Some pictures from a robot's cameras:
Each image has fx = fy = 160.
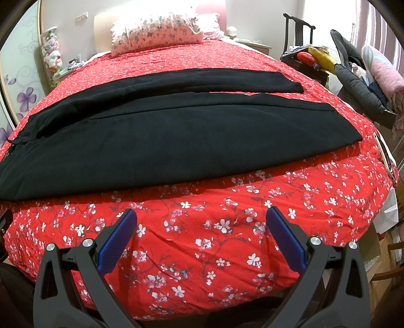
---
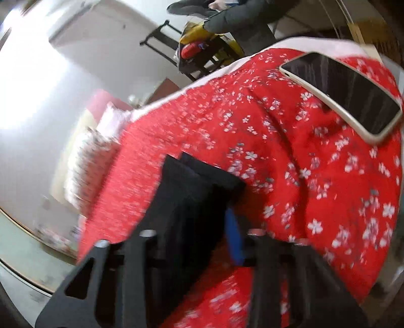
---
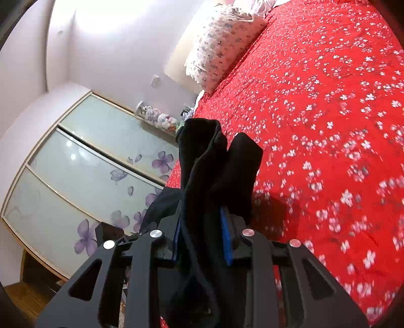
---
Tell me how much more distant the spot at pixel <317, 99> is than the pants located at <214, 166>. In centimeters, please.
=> The gap is 2.6 centimetres.
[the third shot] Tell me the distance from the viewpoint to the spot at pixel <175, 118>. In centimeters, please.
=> 218.7 centimetres, roughly.
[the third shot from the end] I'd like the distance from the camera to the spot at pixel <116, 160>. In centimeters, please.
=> It's 14.7 centimetres away.
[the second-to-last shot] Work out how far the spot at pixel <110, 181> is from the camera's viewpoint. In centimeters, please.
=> It's roughly 80.2 centimetres from the lens.
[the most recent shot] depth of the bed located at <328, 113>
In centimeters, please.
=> 12.4 centimetres, roughly.
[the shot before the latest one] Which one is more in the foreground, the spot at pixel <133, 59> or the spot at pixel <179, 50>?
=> The closer one is the spot at pixel <179, 50>.
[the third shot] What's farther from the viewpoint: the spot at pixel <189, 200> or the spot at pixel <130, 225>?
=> The more distant is the spot at pixel <130, 225>.
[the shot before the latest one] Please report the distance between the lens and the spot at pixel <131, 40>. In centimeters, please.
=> Close to 143.9 centimetres.
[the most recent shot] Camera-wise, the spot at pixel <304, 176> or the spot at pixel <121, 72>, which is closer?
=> The spot at pixel <304, 176>.
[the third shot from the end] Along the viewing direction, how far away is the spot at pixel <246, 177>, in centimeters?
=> 14.9 centimetres from the camera.
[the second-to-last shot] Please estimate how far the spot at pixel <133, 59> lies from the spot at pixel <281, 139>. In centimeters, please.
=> About 215.8 centimetres apart.
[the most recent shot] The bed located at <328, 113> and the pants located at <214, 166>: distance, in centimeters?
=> Around 14.2 centimetres.
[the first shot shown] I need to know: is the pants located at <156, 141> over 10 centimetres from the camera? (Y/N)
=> Y
